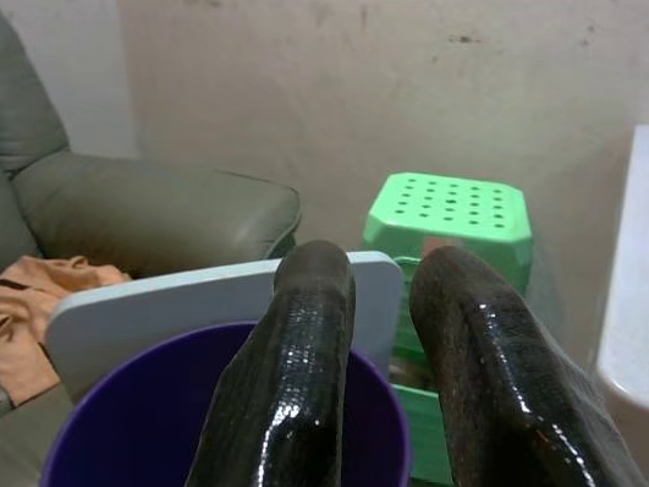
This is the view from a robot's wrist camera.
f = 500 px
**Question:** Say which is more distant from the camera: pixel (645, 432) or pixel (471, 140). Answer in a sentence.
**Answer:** The more distant is pixel (471, 140).

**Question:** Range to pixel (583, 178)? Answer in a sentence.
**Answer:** I'd say 89 centimetres.

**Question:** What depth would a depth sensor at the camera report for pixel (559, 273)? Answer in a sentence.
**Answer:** It's about 98 centimetres away.

